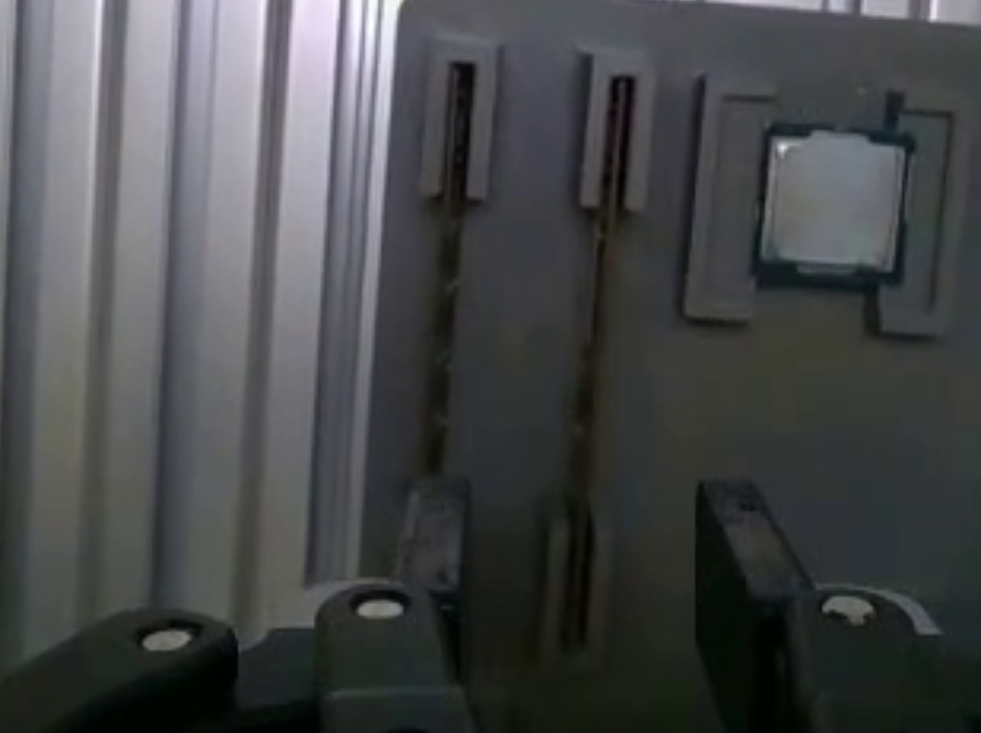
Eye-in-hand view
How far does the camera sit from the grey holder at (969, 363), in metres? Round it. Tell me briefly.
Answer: Somewhere near 0.31 m.
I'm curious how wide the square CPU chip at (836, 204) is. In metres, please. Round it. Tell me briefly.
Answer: 0.03 m wide.
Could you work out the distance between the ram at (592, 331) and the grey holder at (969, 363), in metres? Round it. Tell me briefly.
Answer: Estimated: 0.09 m.
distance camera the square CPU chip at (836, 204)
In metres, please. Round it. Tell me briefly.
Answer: Around 0.29 m.
